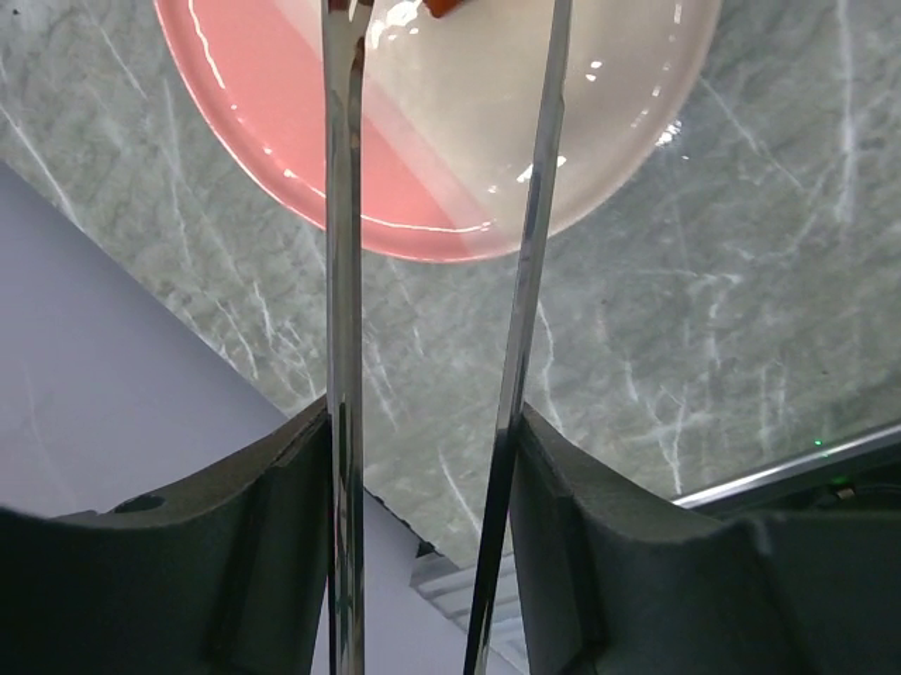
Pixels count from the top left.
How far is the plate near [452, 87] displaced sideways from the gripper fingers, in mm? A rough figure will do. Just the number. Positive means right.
+6
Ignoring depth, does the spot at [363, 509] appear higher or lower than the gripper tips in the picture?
lower
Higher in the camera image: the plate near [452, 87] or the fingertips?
the plate near [452, 87]
